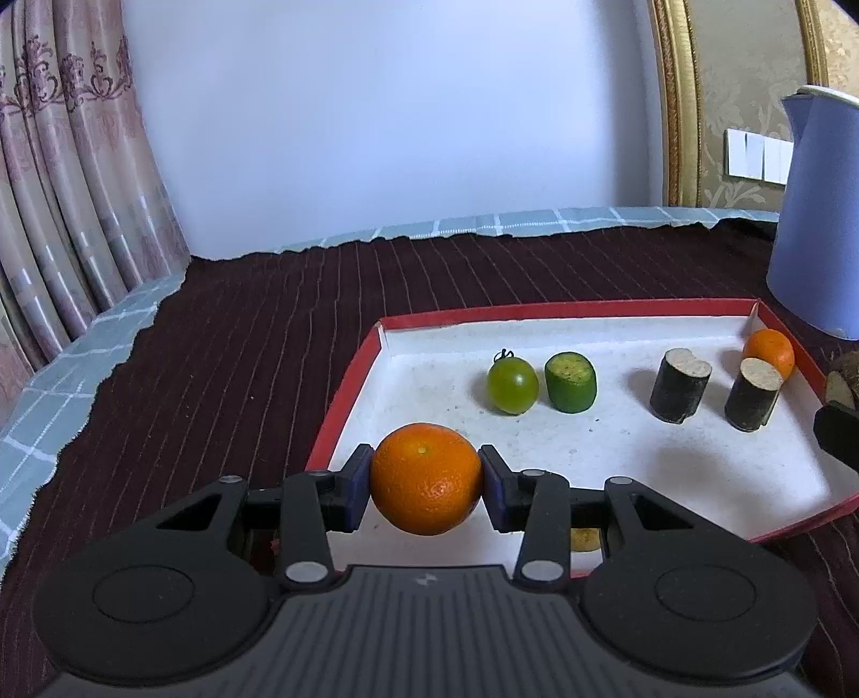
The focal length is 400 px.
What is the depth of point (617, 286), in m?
0.35
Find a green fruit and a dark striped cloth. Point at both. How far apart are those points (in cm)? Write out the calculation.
Green fruit: pixel (511, 379), depth ≈ 23.2 cm
Dark striped cloth: pixel (231, 381), depth ≈ 32.7 cm
Offset in the image plane ≈ 22.3 cm
Depth offset = 32.7 − 23.2 = 9.5 cm
Distance = √(offset in the image plane² + depth offset²) = √(22.3² + 9.5²) = 24.2 cm
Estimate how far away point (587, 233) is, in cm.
44.8
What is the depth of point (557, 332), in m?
0.28
